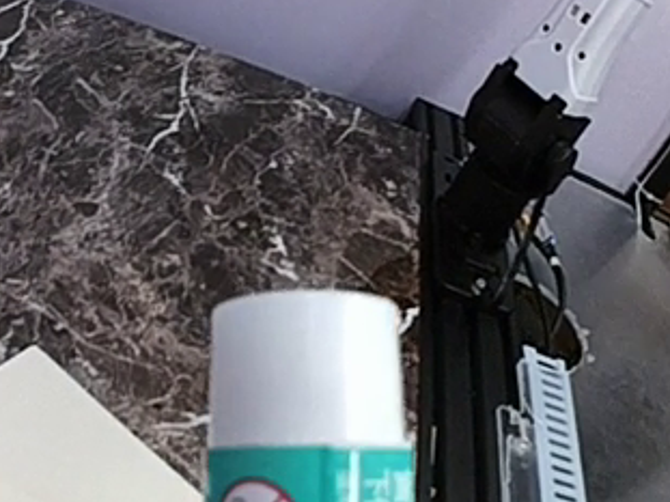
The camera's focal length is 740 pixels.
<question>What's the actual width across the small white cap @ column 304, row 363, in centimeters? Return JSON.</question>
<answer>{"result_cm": 2.0}</answer>
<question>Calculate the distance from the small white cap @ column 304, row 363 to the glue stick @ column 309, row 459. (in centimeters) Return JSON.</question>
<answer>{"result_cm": 1.0}</answer>
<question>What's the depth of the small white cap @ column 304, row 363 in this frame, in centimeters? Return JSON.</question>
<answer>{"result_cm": 7.3}</answer>
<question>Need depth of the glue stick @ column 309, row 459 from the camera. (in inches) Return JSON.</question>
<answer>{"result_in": 2.8}</answer>
